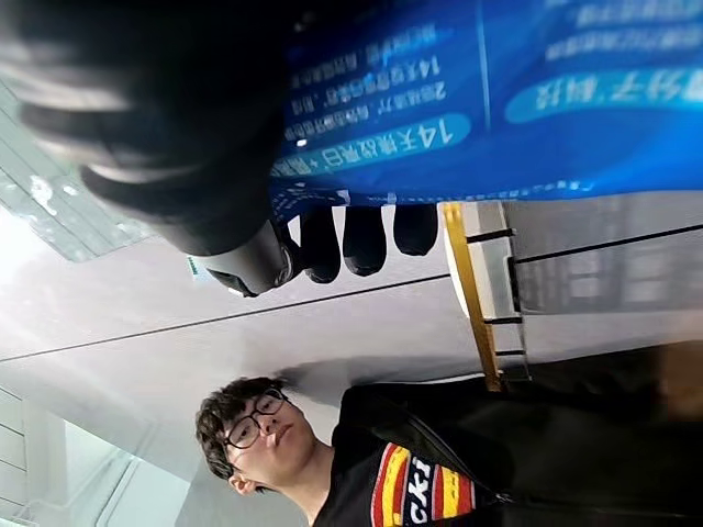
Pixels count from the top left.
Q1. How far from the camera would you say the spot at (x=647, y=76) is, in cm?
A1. 5.3 cm.

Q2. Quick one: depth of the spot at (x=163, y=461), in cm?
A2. 117.1 cm.

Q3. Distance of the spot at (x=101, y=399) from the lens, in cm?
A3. 93.6 cm.

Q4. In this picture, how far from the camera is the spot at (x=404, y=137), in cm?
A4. 8.0 cm.

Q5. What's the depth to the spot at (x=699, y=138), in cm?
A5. 6.0 cm.

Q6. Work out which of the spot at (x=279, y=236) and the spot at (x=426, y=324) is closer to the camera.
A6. The spot at (x=279, y=236).

